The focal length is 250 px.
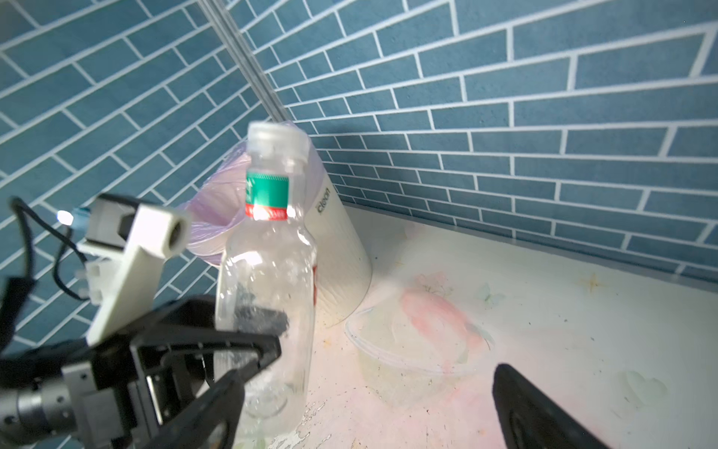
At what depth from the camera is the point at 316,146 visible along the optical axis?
2.367 ft

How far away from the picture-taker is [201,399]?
77mm

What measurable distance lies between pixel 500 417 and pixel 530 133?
381mm

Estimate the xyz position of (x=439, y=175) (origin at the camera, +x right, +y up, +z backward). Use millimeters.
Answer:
(152, 113, -518)

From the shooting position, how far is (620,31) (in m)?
0.244

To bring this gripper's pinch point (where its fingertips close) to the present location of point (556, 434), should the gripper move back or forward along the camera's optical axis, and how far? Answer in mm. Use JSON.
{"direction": "back", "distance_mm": 31}

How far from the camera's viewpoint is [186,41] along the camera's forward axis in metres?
0.531

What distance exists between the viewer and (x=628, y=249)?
0.393 metres

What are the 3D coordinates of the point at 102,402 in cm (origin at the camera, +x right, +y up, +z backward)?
(-13.3, -7.8, -12.7)

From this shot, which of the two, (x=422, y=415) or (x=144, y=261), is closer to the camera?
(x=144, y=261)

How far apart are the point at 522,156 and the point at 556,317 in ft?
0.774

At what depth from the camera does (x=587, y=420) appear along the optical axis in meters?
0.306

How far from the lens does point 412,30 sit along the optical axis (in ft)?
1.158

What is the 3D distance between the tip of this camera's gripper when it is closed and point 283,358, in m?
0.095

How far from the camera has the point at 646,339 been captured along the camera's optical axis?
13.02 inches

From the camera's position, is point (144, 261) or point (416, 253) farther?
point (416, 253)

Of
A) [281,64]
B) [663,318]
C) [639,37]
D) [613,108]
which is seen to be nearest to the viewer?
[639,37]

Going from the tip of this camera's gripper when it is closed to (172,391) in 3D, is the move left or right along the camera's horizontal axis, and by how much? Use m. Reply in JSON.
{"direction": "left", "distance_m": 0.110}

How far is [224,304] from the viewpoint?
16.2 centimetres

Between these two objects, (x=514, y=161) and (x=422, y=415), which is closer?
(x=422, y=415)

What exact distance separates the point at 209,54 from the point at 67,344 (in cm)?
61.9

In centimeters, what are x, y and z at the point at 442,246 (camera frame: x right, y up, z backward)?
(16.9, -2.3, -55.6)

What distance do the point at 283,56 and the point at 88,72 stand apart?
33.9 cm

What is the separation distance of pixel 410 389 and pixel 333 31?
0.568 m

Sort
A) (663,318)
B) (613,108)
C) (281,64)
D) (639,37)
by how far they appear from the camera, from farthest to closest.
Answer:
(281,64), (663,318), (613,108), (639,37)

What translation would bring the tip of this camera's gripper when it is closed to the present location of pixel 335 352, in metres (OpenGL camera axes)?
(-0.058, -0.166, -0.405)

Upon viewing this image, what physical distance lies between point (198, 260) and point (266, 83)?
449 millimetres
